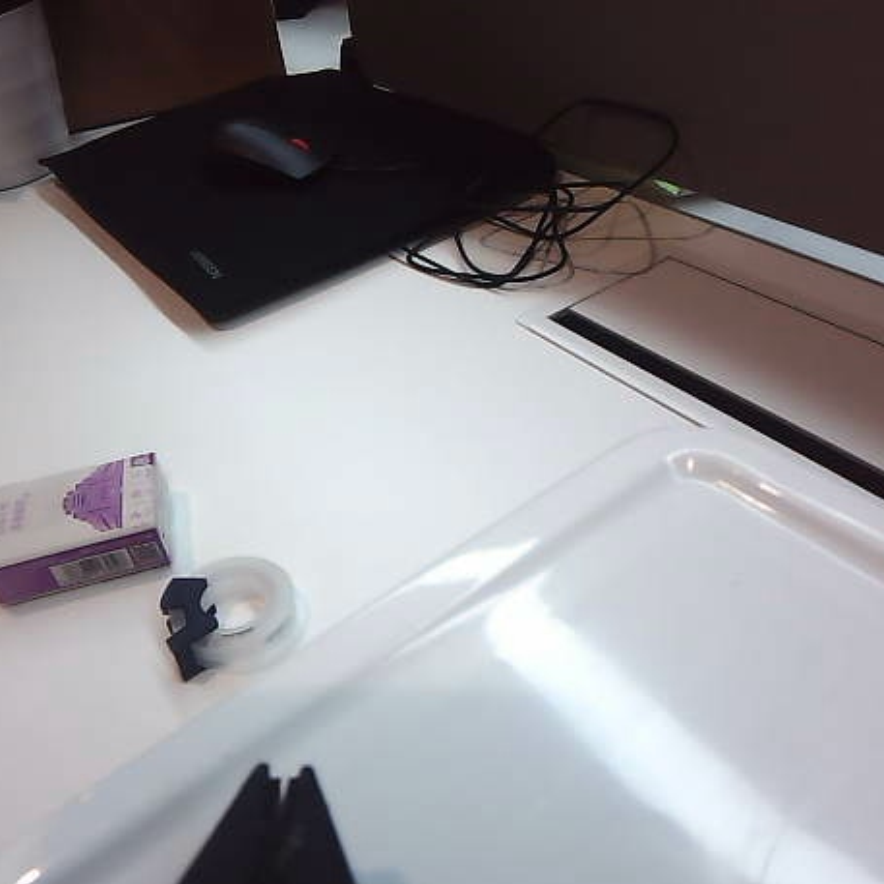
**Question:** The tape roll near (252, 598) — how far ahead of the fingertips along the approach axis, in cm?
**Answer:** 19.9 cm

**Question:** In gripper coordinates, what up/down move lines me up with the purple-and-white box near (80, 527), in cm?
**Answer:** 13.3 cm down

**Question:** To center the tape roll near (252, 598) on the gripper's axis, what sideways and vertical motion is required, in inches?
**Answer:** 1.6 in left, then 5.6 in down

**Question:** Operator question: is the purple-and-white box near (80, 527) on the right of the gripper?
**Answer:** no

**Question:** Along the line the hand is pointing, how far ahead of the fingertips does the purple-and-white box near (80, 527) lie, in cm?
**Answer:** 23.3 cm

